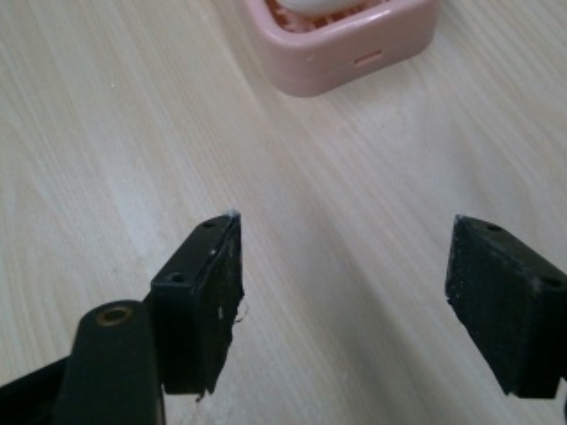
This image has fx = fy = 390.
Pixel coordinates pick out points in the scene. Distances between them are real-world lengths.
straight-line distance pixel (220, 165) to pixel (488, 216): 120 millimeters
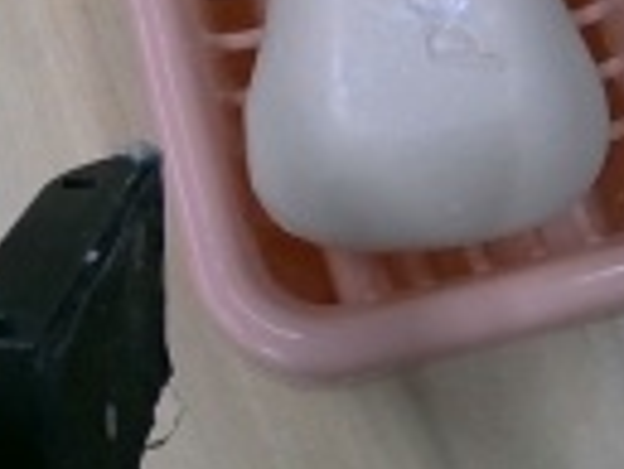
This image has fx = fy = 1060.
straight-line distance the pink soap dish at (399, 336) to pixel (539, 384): 42 millimeters
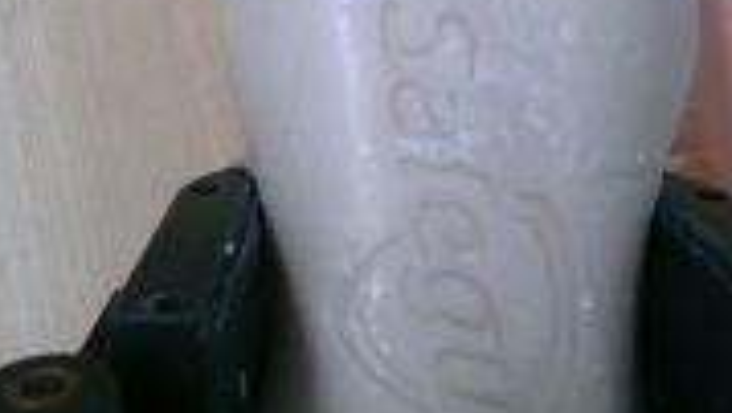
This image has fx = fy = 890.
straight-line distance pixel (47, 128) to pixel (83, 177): 13 millimeters
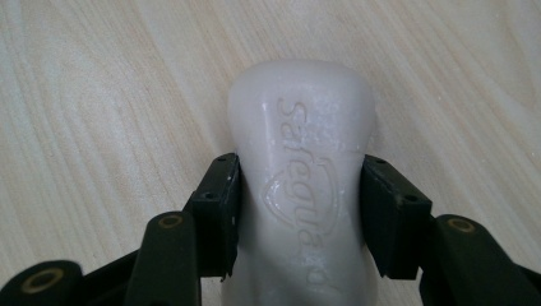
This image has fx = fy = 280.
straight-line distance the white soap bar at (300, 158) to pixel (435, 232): 37 millimeters
